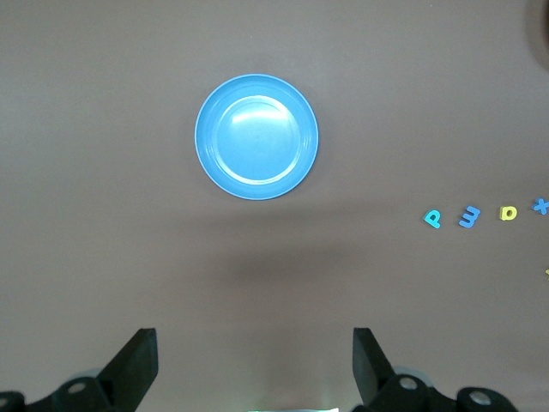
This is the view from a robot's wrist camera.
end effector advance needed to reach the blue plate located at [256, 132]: 39.6cm.
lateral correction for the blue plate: Left.
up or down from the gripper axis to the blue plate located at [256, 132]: Up.
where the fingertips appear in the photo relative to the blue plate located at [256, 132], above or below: Below.
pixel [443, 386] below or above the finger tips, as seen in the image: Below.
